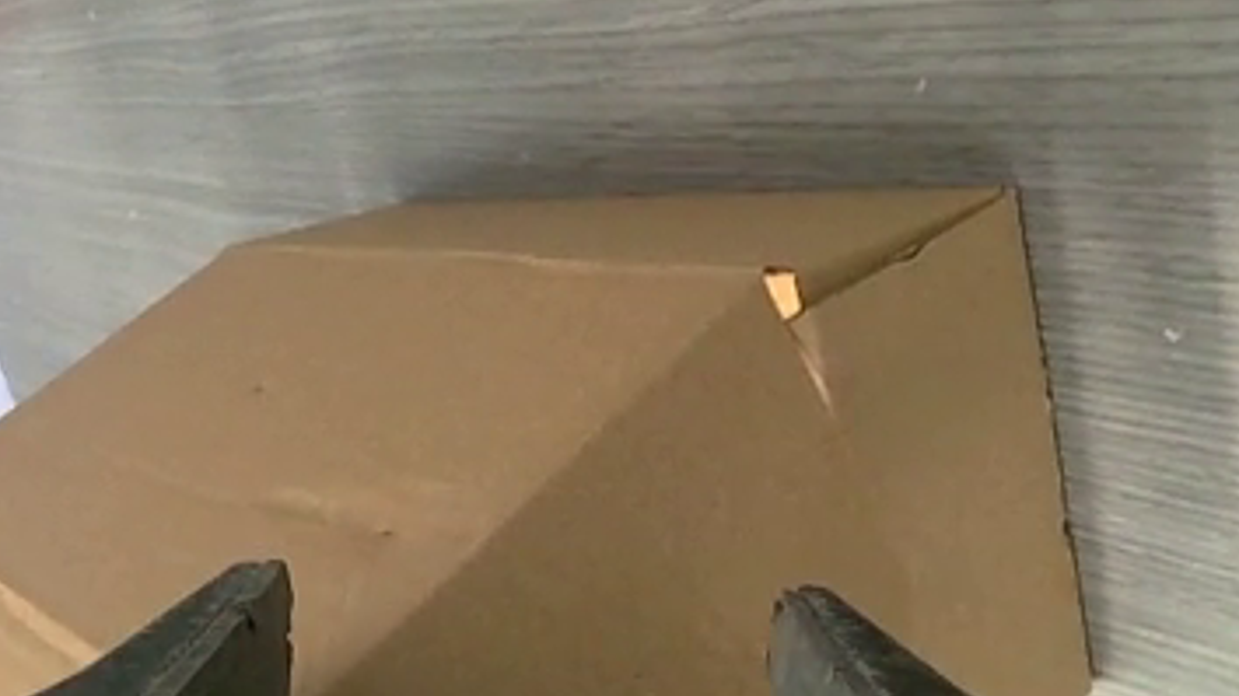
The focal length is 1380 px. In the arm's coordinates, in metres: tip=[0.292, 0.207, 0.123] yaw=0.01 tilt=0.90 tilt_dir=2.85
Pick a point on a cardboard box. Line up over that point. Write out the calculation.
Cardboard box: pixel (540, 445)
Spot straight below the gripper: (1083, 287)
Error right in the image ≈ -0.022 m
Error up in the image ≈ -0.001 m
Image right, in the arm's axes = (cos(yaw), sin(yaw)) = (cos(0.01), sin(0.01)) = (1.000, 0.010)
Image up, in the arm's axes = (-sin(yaw), cos(yaw)) = (-0.010, 1.000)
Move = error right × image right + error up × image up = -0.022 × (1.000, 0.010) + (-0.001) × (-0.010, 1.000) = (-0.022, -0.001) m
Target = tip + move = (0.292, 0.207) + (-0.022, -0.001) = (0.270, 0.206) m
Distance to move = √((-0.022)² + (-0.001)²) = 0.022 m
Already lined up (within 0.02 m)? 0.022 ≥ 0.02, so no
